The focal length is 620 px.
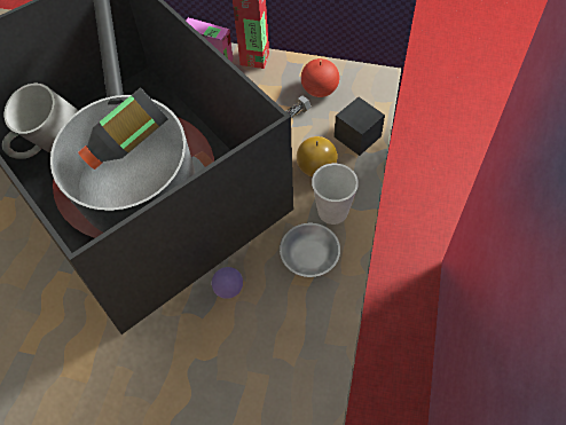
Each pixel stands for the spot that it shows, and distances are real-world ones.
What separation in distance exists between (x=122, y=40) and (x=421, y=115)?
46.03 inches

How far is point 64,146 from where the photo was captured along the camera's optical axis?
82.7cm

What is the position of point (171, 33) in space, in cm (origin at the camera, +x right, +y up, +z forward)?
(-16.5, 26.4, 90.7)

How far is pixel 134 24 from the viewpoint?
3.328 feet

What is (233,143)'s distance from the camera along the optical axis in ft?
3.19

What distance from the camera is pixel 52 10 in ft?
2.96

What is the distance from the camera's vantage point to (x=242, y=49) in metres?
1.07

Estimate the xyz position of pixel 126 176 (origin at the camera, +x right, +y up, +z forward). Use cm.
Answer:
(-22.0, 5.1, 88.3)

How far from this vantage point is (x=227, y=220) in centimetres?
82.6

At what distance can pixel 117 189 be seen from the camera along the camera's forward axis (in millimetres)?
875

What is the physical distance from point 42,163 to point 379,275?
95.7 cm

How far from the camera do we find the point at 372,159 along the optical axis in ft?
3.23

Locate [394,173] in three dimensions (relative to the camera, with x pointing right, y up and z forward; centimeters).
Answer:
(33.6, 11.7, 183.4)

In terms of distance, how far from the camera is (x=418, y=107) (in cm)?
196.7
